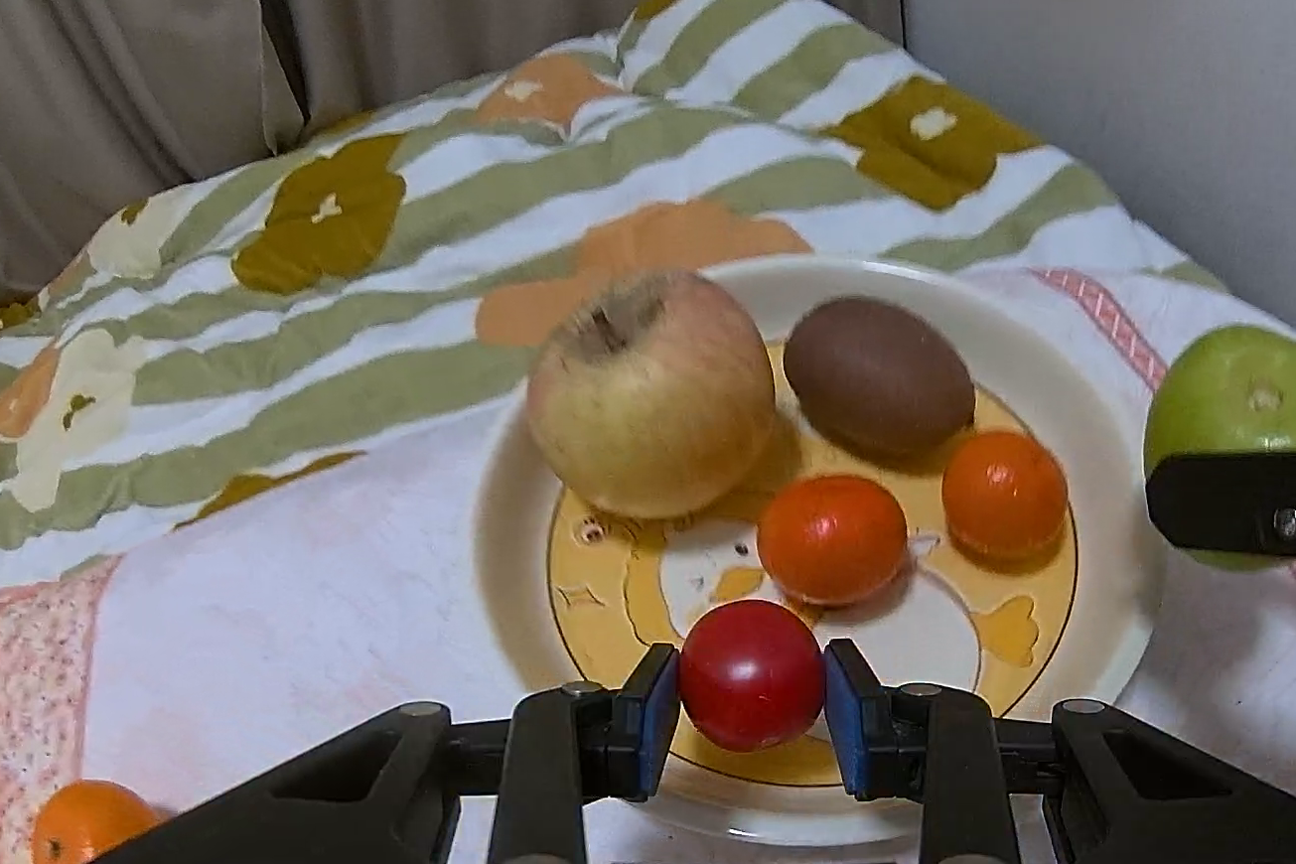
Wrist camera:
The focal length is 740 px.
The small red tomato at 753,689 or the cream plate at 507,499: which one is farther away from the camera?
The cream plate is further away.
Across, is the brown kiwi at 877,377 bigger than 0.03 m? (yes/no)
Yes.
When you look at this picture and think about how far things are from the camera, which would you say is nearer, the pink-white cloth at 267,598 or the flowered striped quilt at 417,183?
The pink-white cloth is closest.
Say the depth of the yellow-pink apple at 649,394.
The depth is 0.189 m.
